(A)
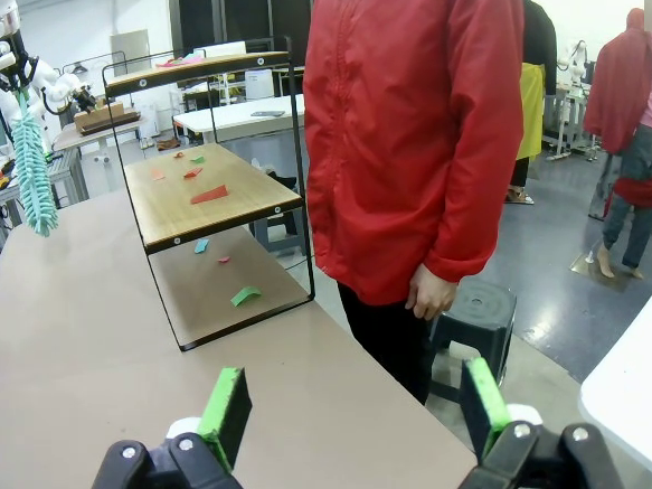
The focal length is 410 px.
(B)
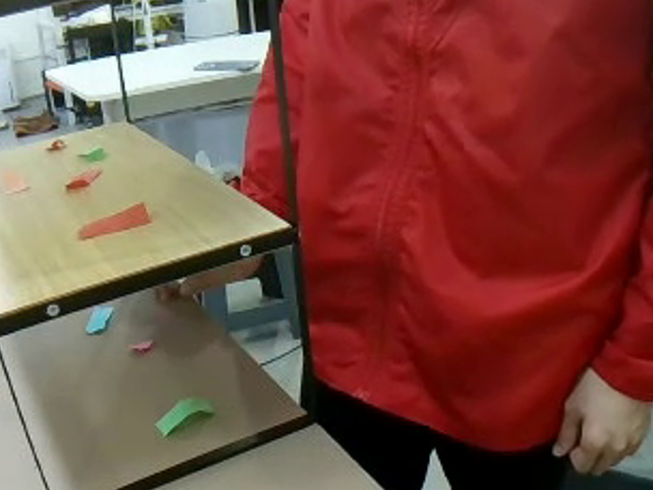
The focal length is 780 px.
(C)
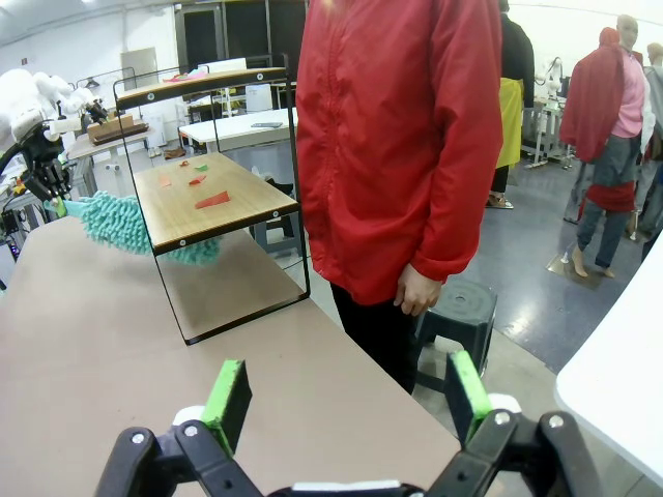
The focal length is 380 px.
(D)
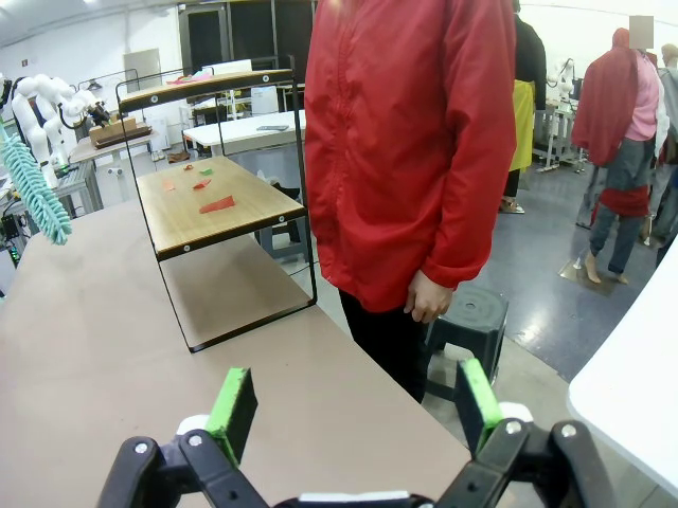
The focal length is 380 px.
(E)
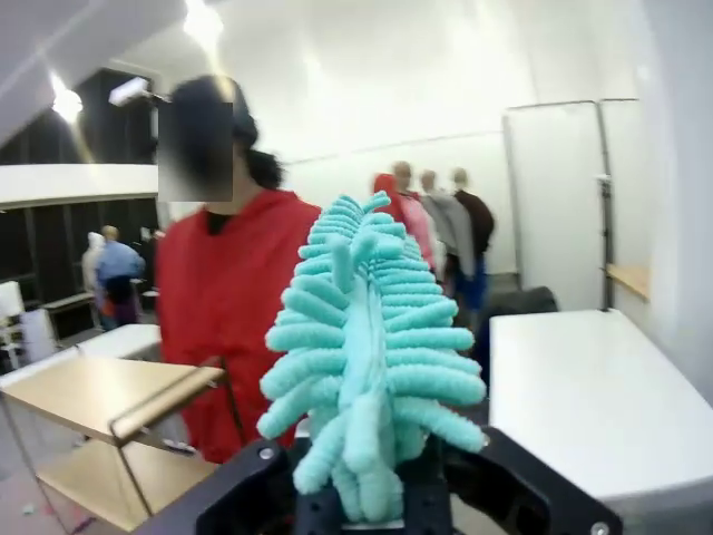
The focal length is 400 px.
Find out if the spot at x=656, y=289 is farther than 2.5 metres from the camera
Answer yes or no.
No

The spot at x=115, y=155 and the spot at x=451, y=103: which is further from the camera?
The spot at x=115, y=155

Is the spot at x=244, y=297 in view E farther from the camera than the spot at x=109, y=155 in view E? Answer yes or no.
No

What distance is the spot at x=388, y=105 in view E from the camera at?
5.76 metres

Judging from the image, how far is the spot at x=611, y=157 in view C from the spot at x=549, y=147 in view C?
3.17 metres

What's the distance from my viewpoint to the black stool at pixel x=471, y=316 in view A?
1.21 metres

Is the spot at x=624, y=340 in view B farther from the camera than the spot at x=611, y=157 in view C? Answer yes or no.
No

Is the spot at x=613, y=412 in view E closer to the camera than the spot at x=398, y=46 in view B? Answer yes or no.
No

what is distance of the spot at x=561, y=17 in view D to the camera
4.29 metres

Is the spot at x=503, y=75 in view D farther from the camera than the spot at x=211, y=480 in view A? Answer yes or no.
Yes

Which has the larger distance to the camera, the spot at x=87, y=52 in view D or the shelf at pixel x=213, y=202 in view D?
The spot at x=87, y=52 in view D

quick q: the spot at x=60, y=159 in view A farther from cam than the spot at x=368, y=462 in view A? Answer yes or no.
Yes

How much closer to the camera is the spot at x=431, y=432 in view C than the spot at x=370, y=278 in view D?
0.30 metres

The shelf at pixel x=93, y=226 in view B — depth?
0.54 metres

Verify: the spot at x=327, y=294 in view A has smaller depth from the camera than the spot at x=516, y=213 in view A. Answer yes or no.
Yes

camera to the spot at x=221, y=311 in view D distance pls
0.59 metres

